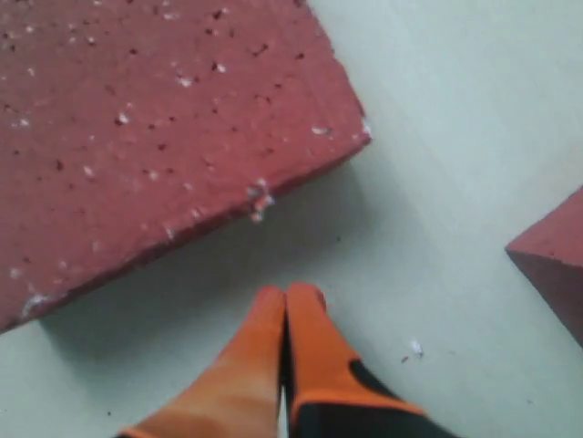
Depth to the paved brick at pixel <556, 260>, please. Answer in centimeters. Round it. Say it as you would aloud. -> Twelve centimetres
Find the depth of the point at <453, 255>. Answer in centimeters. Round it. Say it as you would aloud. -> Fifteen centimetres
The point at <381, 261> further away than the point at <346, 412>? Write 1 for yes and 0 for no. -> 1
